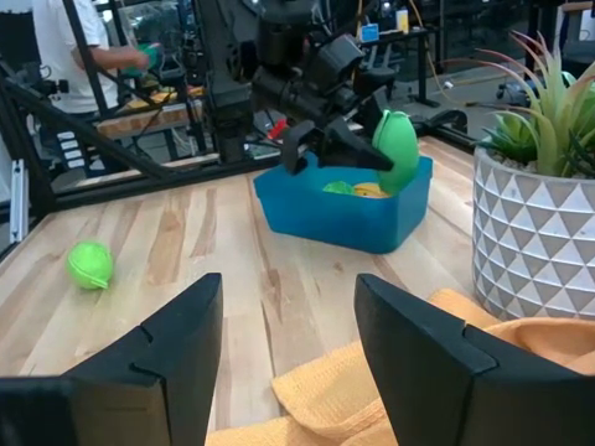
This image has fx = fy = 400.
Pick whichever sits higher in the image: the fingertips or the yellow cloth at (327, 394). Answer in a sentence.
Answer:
The fingertips are higher in the image.
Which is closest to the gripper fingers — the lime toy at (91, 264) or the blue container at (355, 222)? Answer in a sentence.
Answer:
Measured against the lime toy at (91, 264) and the blue container at (355, 222), the gripper tips sit closer to the blue container.
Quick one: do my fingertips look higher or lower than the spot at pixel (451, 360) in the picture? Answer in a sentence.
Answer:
In the picture, the fingertips appear higher than the spot at pixel (451, 360).
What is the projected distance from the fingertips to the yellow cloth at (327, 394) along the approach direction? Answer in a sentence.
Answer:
Projected onto the approach axis, the distance from the fingertips to the yellow cloth at (327, 394) comes to 4.5 inches.
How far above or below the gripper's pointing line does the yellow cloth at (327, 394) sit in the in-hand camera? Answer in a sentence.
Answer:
The tool-frame vertical offset from the gripper line to the yellow cloth at (327, 394) comes out to 5.7 inches down.
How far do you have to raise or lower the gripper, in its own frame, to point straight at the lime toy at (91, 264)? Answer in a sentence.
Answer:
The TCP, moving up or down in the gripper's own frame to center on the lime toy at (91, 264), needs to go 5.9 inches down.
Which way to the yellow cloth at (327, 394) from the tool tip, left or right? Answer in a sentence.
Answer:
Relative to the gripper, the yellow cloth at (327, 394) is on the right.
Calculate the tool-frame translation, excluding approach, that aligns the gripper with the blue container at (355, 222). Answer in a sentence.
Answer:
The in-plane displacement from the gripper axis to the blue container at (355, 222) amounts to 3.4 inches right and 3.6 inches down.
